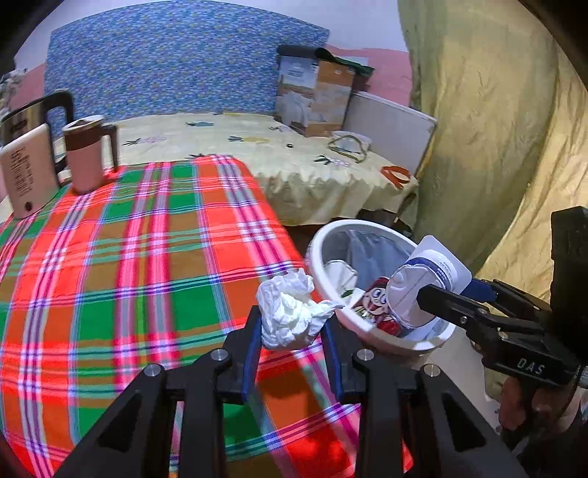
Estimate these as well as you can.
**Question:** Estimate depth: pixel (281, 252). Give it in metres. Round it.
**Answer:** It's roughly 0.28 metres from the lens.

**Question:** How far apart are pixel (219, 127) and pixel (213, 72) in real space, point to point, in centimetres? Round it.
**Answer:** Roughly 46 centimetres in a straight line.

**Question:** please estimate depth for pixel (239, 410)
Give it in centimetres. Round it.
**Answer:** Somewhere near 14 centimetres.

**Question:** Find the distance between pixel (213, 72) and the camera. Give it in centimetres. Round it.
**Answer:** 101 centimetres.

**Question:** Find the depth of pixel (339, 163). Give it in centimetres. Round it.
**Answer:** It's 87 centimetres away.

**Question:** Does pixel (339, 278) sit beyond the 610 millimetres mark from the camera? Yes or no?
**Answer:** no

